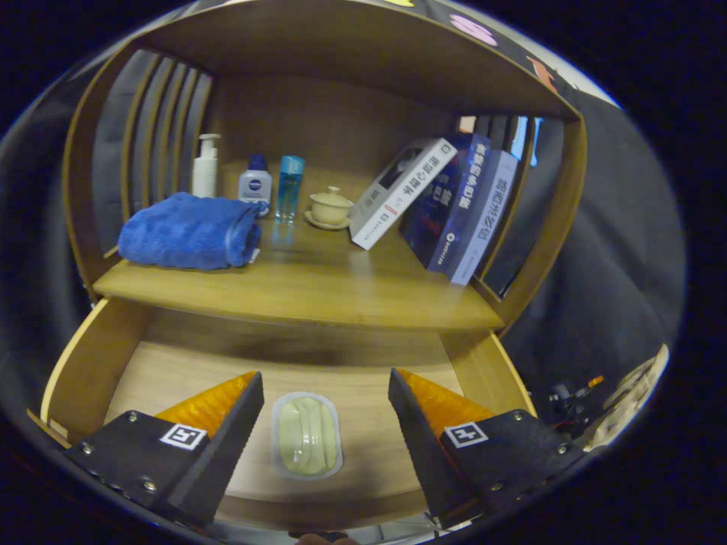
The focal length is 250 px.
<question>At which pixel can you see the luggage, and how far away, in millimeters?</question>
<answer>can't see any luggage</answer>
<question>camera to the spot at 388,256 distance pls
I need it in millimeters.</question>
<answer>about 426mm</answer>
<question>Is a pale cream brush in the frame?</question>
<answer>no</answer>
<question>Check whether the distance from the camera to the blue towel at pixel 189,231 exceeds 480mm.</question>
<answer>no</answer>
<question>Need depth of the books at pixel 445,204 from the camera. I need it in millimeters.</question>
<answer>about 371mm</answer>
<question>Could you estimate how far the small sealed packet at pixel 307,436 is from the camera, in millimeters?</question>
<answer>about 199mm</answer>
